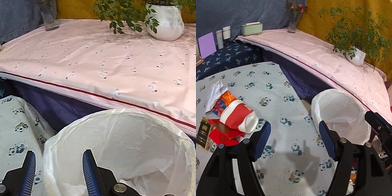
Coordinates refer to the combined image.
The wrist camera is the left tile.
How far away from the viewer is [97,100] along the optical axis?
388 mm

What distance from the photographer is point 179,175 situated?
256 mm

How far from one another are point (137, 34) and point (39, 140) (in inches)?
23.18

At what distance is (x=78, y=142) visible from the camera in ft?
1.116

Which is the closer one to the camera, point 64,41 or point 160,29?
point 160,29

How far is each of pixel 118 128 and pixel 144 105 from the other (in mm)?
78

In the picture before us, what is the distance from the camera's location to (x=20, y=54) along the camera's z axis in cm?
74.2

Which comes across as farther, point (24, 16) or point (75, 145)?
point (24, 16)

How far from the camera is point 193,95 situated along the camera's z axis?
0.327m

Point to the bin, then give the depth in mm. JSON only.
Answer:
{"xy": [124, 166], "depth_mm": 426}

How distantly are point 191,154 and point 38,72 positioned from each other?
44.6 centimetres

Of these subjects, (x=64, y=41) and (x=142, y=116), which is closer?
(x=142, y=116)

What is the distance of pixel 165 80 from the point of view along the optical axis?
389mm

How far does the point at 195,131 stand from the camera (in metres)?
0.273

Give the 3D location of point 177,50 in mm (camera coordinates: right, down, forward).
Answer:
(276, -160, 527)

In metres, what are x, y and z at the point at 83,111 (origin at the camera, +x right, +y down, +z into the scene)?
(-0.058, 0.054, 0.697)

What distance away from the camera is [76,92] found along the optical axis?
414 mm

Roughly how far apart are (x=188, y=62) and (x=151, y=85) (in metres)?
0.191
